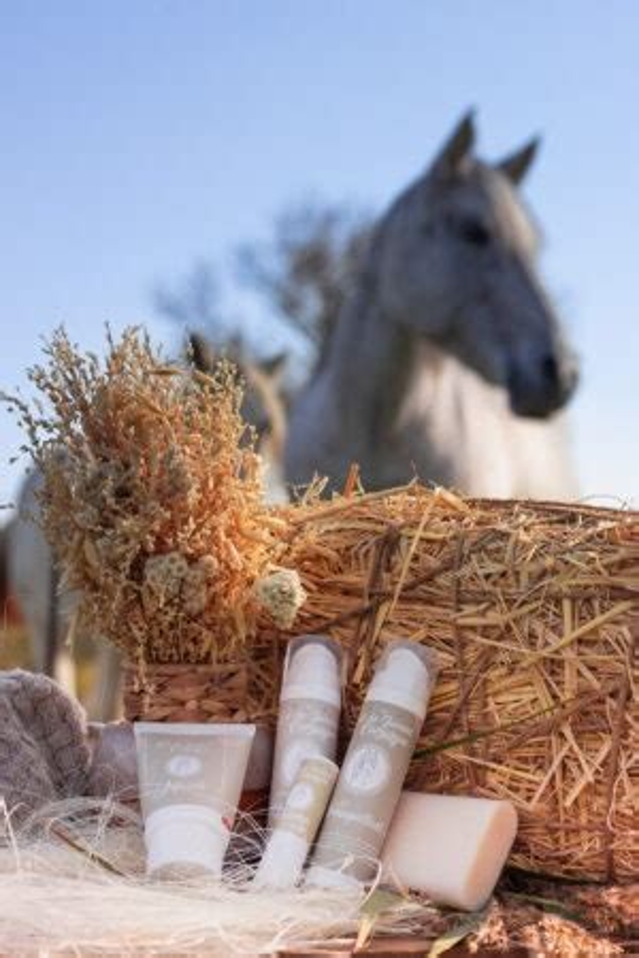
What depth would a depth sensor at the camera report for the cosmetic tube at <373, 767> in cm?
Answer:
138 cm
Find the real distance, not the image one, between the white bottle cap at <186, 837> and the cosmetic tube at <373, 767>. (Unit: cm)
Answer:
12 cm
What's the camera's distance to the white bottle cap at <186, 837> in cm?
Answer:
137 cm
the depth at pixel <448, 573> in cm?
Answer:
141 cm
Quick one: depth of pixel <601, 569> in cm?
Answer:
139 cm
Please tell me the depth of pixel <373, 643> as seen from the camera. (Unit: cm)
Answer:
142 cm
Pixel <531, 612> is how far from the camera in cm?
Answer:
140 cm
